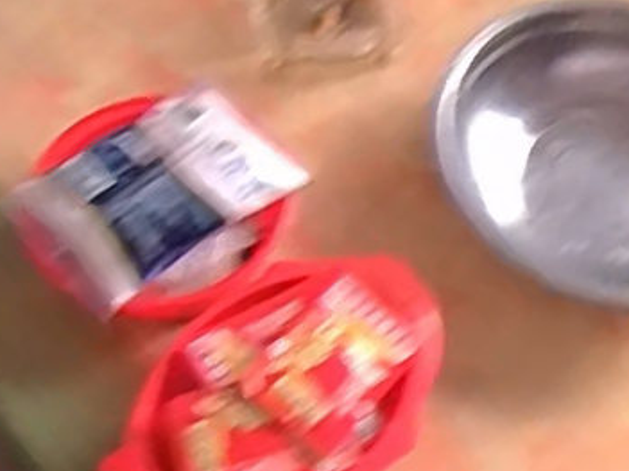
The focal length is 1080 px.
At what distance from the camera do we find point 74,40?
885 millimetres

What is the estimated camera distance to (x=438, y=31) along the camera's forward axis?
856mm

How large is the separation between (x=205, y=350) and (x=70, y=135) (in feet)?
0.671

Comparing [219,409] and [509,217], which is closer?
[219,409]

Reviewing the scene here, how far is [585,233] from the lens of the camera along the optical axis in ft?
2.530

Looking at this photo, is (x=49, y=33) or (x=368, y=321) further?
(x=49, y=33)

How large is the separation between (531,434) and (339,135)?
27.5cm

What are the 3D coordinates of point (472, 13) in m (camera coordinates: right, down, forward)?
(0.130, -0.183, 0.879)

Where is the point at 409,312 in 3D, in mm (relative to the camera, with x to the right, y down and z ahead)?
(62, 50, 695)

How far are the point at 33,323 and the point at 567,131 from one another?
0.413 meters

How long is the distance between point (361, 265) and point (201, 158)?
12.7cm

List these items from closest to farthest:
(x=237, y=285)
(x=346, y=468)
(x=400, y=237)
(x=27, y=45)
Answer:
1. (x=346, y=468)
2. (x=237, y=285)
3. (x=400, y=237)
4. (x=27, y=45)

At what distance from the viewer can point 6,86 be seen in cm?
86.5

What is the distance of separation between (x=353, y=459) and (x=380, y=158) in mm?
258

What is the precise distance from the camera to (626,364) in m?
0.715

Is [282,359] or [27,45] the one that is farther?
[27,45]

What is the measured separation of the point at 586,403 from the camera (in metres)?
0.703

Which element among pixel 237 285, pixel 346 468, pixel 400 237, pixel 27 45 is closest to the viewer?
pixel 346 468

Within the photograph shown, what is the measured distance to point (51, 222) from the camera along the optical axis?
705 millimetres

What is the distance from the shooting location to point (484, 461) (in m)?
0.677

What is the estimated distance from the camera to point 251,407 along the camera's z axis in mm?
643

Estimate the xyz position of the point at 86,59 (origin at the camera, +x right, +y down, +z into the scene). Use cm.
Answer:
(-17.8, -13.9, 87.2)

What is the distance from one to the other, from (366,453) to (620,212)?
11.20 inches
